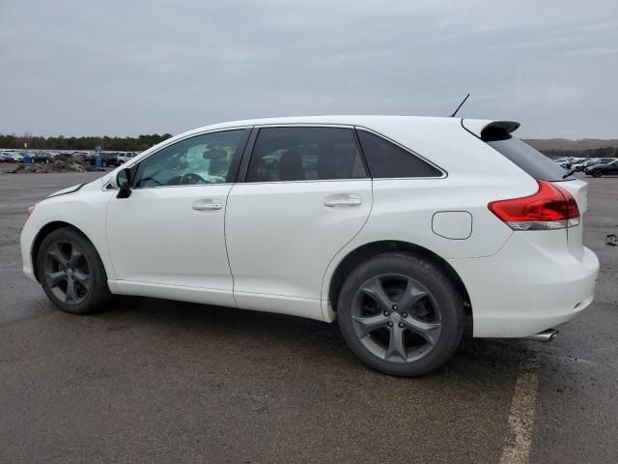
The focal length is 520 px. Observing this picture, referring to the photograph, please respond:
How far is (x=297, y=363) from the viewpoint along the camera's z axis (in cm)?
362

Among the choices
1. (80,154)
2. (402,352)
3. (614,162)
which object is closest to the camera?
(402,352)

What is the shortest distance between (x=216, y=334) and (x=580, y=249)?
269 cm

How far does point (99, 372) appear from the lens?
345 cm

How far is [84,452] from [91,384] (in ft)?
2.58

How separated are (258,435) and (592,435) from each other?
172cm

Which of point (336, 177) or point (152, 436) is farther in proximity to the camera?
point (336, 177)

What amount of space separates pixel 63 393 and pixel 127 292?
1.30m

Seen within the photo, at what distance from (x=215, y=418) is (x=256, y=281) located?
3.63 ft

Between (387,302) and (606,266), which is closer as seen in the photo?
(387,302)

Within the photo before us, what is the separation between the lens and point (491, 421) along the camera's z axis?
2.86 meters

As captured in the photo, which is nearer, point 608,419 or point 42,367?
point 608,419

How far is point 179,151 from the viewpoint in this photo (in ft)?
13.9

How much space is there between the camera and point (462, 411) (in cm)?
297

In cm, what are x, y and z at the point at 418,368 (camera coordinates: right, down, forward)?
(69, 86, 329)

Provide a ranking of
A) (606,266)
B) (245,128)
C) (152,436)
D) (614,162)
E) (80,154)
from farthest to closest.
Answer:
(80,154)
(614,162)
(606,266)
(245,128)
(152,436)

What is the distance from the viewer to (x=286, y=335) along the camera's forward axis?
418 cm

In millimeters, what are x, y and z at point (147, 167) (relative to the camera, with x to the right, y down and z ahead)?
(-1326, -526, 4301)

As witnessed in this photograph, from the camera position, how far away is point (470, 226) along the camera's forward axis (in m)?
3.05

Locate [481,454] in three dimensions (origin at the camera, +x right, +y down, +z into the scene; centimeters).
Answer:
(84, 108, 254)

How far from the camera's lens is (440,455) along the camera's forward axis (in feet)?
8.34

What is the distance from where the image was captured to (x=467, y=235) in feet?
10.0

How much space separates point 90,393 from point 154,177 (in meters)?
1.79
